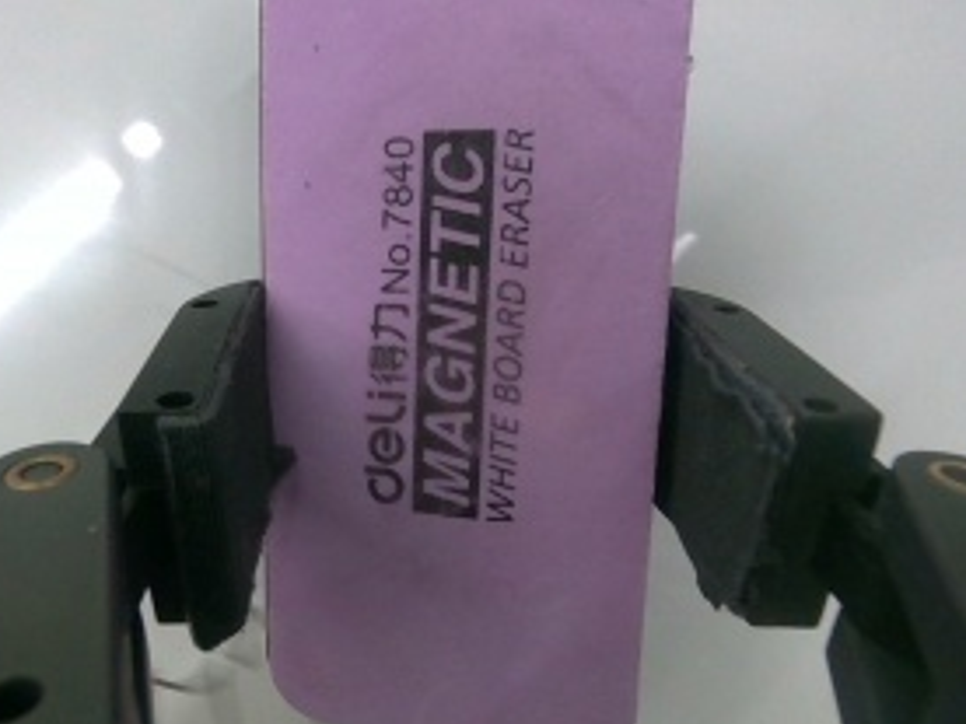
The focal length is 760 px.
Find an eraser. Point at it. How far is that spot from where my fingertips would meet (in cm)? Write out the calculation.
Where the fingertips would meet: at (443, 383), depth: about 10.8 cm
Eraser: at (474, 117), depth: about 8.9 cm
Ahead = object depth - fingertip depth = 8.9 - 10.8 = -1.9 cm
Right of the fingertips: about 0.3 cm
Down from the fingertips: about -3.1 cm
Total distance = sqrt(ahead^2 + right^2 + down^2) = sqrt((-1.9)^2 + 0.3^2 + (-3.1)^2) = 3.6 cm
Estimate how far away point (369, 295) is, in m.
0.095
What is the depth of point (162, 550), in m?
0.079
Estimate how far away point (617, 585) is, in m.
0.097
